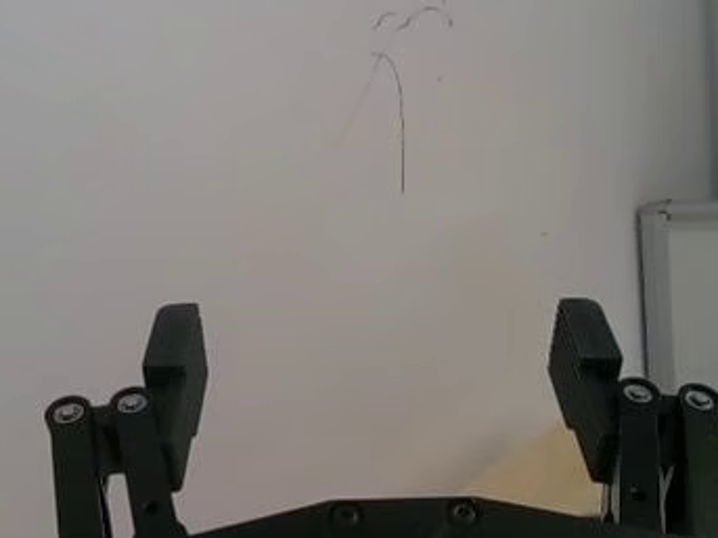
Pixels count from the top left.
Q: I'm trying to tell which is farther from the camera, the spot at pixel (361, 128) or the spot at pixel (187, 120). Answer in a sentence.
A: When the spot at pixel (361, 128) and the spot at pixel (187, 120) are compared by camera distance, the farther is the spot at pixel (361, 128).
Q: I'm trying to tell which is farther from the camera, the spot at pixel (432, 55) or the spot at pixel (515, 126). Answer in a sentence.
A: When the spot at pixel (432, 55) and the spot at pixel (515, 126) are compared by camera distance, the farther is the spot at pixel (515, 126).
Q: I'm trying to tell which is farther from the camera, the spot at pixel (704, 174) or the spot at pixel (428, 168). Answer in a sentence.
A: When the spot at pixel (704, 174) and the spot at pixel (428, 168) are compared by camera distance, the farther is the spot at pixel (704, 174).
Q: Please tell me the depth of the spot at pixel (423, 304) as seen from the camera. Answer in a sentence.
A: The distance between the lens and the spot at pixel (423, 304) is 697 millimetres.
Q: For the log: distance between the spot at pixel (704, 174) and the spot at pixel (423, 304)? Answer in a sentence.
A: The distance from the spot at pixel (704, 174) to the spot at pixel (423, 304) is 778 millimetres.
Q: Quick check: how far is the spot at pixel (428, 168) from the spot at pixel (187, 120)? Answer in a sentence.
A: Measured point to point, the spot at pixel (428, 168) and the spot at pixel (187, 120) are 254 millimetres apart.
